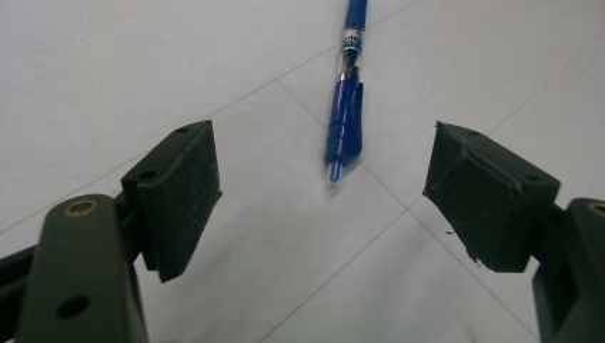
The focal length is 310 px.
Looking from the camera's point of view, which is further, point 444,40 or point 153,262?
point 444,40

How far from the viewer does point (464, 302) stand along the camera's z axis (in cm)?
11.7

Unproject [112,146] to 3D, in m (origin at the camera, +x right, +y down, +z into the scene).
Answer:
(-0.087, -0.012, 0.141)

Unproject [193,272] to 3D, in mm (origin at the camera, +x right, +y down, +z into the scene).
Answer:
(-42, 38, 117)

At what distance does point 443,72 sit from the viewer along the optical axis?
171 millimetres

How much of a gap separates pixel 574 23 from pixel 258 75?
20.2cm

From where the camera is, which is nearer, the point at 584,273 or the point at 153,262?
the point at 584,273

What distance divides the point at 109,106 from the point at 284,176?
9.4 centimetres

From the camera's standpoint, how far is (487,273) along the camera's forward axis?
122 mm

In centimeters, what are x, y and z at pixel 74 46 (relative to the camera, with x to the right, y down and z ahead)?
(-12.5, -6.9, 16.8)

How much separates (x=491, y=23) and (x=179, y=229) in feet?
0.708

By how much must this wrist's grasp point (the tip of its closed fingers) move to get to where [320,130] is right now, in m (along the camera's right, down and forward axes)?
(0.004, -0.015, 0.042)

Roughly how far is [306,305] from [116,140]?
11.2 centimetres

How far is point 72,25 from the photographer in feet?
0.578

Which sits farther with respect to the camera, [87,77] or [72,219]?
[87,77]

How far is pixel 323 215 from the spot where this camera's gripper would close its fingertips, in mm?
33

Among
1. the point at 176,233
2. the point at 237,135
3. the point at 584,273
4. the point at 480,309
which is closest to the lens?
the point at 584,273

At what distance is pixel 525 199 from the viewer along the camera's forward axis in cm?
7.0

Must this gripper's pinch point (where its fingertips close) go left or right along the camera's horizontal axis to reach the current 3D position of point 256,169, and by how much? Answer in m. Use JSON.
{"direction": "left", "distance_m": 0.026}

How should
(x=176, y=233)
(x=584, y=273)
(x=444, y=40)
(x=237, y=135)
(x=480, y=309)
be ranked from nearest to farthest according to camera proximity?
1. (x=584, y=273)
2. (x=176, y=233)
3. (x=480, y=309)
4. (x=237, y=135)
5. (x=444, y=40)

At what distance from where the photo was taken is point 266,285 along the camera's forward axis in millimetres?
116

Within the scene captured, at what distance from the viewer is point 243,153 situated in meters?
0.142

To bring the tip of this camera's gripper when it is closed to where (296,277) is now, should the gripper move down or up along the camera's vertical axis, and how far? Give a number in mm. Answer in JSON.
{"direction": "down", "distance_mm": 45}

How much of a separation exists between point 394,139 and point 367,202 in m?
0.036

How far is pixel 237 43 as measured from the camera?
175 mm

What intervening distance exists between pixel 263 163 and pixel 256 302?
0.058 meters

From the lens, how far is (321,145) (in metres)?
0.146
